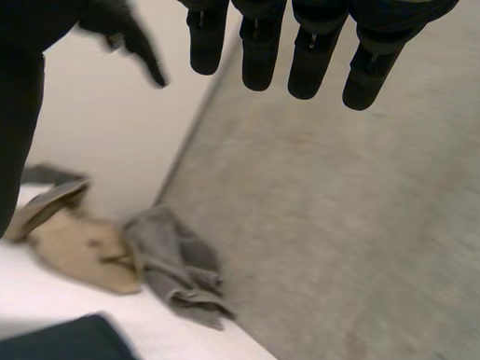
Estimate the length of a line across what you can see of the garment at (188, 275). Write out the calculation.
Physical size ≈ 30.1 cm
Edges: (133, 220), (230, 317)
Size in pixels = √((230 - 133)² + (317 - 220)²) = 137 px
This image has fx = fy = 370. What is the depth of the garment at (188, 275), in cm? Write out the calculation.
Distance from the camera = focal length · physical size / size in pixels = 370 · 30.1 / 137 = 81.3 cm
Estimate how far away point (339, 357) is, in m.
0.629
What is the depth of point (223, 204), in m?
0.864
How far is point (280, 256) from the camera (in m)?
0.741
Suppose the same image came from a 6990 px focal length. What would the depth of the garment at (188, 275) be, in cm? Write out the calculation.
Distance from the camera = focal length · physical size / size in pixels = 6990 · 30.1 / 137 = 1535.8 cm
